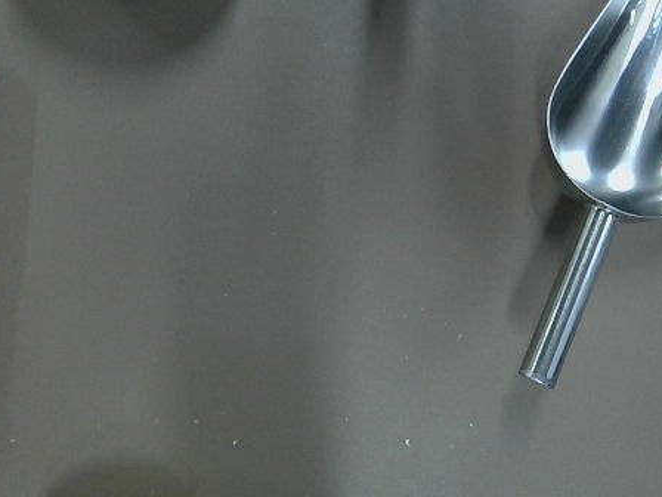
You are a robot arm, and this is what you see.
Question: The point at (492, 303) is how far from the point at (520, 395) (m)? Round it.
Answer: 0.05m.

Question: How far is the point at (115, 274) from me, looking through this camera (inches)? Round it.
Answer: 16in.

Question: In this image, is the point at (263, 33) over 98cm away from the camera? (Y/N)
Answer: N.

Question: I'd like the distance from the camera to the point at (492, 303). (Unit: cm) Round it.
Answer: 39cm.

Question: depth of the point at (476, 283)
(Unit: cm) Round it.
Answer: 39cm.

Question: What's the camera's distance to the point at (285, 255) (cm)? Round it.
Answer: 40cm.

